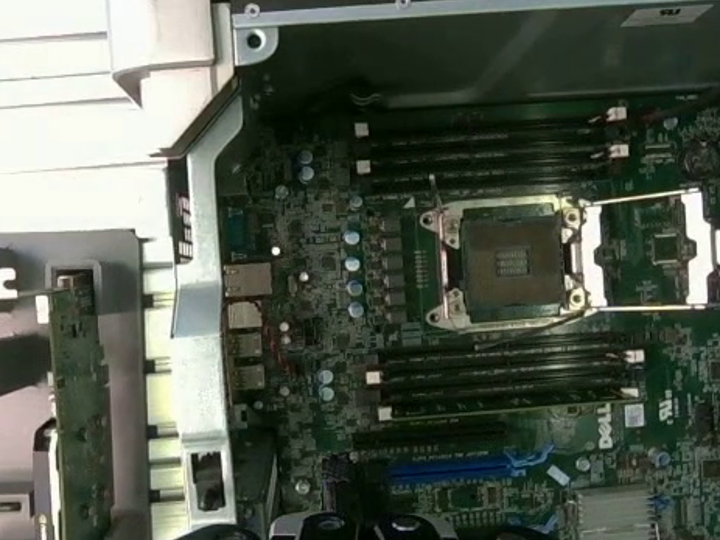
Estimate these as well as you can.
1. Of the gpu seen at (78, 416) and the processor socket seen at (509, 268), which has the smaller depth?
The gpu
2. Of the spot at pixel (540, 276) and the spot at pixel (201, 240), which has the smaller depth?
The spot at pixel (201, 240)
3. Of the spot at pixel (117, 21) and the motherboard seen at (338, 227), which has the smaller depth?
The spot at pixel (117, 21)
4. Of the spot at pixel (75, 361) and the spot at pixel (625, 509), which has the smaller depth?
The spot at pixel (75, 361)
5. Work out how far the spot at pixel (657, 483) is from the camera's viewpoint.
36.4 cm
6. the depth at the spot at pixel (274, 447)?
33.4 cm
